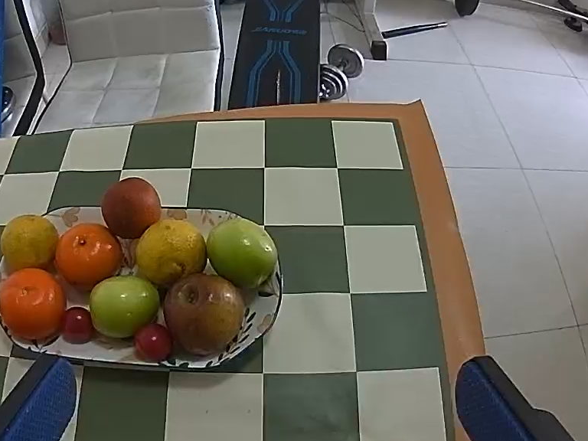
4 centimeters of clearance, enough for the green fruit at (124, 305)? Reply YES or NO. NO
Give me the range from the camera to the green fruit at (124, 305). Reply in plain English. The green fruit at (124, 305) sits about 36.2 centimeters away.
